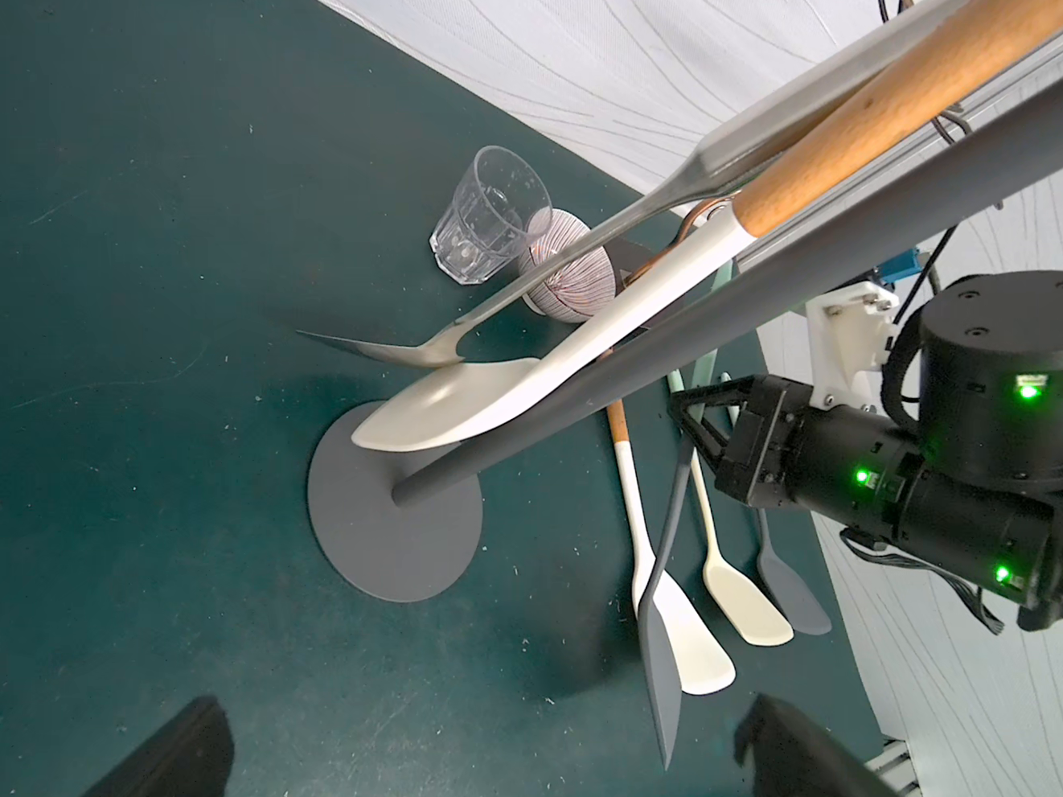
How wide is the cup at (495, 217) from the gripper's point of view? 72 mm
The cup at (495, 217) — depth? 435 mm
